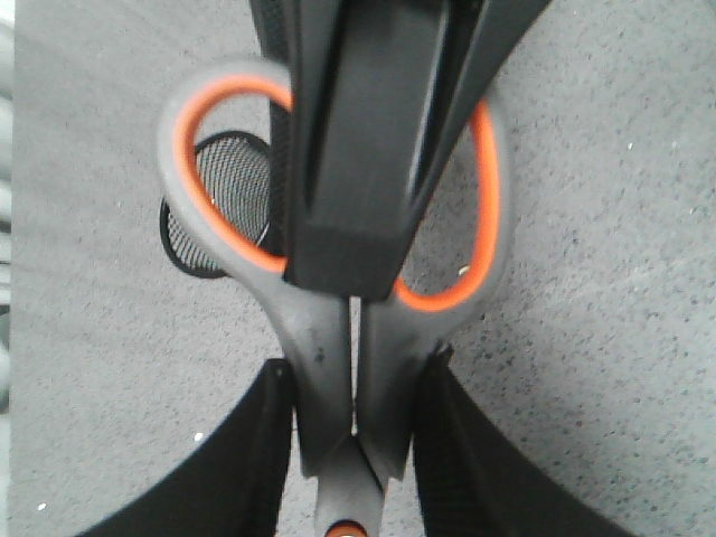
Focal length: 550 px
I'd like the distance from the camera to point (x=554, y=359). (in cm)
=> 30.1 centimetres.
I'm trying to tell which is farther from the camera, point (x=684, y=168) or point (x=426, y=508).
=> Point (x=684, y=168).
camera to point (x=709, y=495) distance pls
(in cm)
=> 25.3 centimetres.
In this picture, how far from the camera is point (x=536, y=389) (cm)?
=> 30.1 centimetres.
